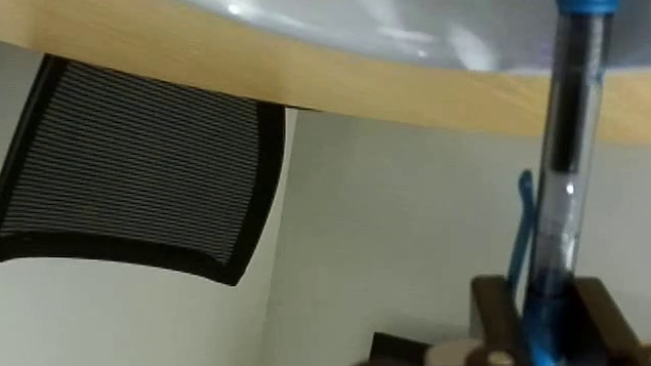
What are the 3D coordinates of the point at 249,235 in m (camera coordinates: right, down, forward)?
(-0.134, 0.095, 1.367)

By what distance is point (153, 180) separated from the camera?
3.885ft

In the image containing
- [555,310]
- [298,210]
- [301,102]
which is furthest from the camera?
[298,210]

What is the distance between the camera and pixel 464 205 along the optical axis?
165.8cm

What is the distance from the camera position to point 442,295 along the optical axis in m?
1.664

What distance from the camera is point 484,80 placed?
53.6 centimetres

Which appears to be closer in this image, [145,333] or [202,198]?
[202,198]

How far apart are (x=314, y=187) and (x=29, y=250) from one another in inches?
40.51

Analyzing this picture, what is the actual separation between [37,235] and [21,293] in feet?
2.135

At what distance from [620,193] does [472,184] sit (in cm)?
34.7

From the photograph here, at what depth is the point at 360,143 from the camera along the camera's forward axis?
6.326 feet

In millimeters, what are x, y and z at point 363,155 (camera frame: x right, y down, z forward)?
(98, -68, 1910)

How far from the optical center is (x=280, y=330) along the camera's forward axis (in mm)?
2043

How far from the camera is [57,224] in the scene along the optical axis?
108.8cm

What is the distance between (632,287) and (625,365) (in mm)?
1358

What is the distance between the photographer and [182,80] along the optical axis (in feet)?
2.458

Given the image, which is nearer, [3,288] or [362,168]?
[3,288]

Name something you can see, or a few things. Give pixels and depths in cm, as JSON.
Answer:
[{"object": "pen", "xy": [576, 104], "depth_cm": 14.4}]
